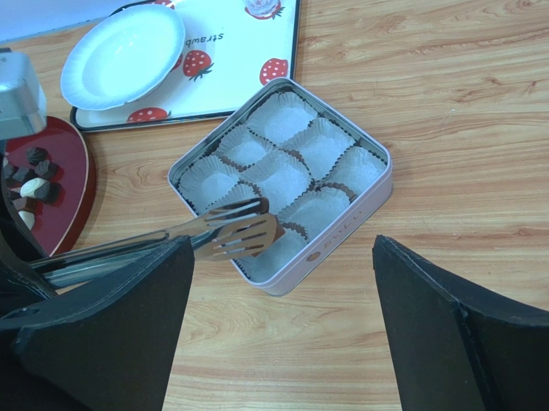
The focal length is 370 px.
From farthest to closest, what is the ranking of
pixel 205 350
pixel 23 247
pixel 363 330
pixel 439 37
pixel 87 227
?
pixel 87 227
pixel 439 37
pixel 205 350
pixel 363 330
pixel 23 247

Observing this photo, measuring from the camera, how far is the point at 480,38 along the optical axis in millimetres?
439

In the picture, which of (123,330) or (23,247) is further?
(23,247)

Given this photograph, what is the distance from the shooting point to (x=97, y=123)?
56.0 centimetres

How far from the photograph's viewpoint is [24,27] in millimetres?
733

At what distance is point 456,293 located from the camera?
84mm

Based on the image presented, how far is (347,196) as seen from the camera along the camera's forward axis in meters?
0.381

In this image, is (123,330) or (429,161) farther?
(429,161)

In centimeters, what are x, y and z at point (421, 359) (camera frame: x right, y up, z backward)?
(3.8, -4.0, -9.4)

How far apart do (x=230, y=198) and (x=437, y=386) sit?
0.343 m

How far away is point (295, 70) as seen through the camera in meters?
0.502

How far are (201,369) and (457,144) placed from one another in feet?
1.175

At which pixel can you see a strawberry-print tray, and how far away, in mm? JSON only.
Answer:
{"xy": [239, 52], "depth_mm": 542}

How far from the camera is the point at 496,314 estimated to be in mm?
69

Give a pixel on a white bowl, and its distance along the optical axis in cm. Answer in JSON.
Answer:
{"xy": [123, 43], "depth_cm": 59.5}

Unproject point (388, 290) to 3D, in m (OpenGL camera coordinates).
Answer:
(0.038, -0.029, -0.124)

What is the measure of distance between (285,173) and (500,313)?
1.133 feet

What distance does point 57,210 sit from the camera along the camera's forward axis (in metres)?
0.517

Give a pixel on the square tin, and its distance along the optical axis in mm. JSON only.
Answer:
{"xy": [334, 244], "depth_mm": 371}

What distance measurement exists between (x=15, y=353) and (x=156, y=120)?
50.9cm
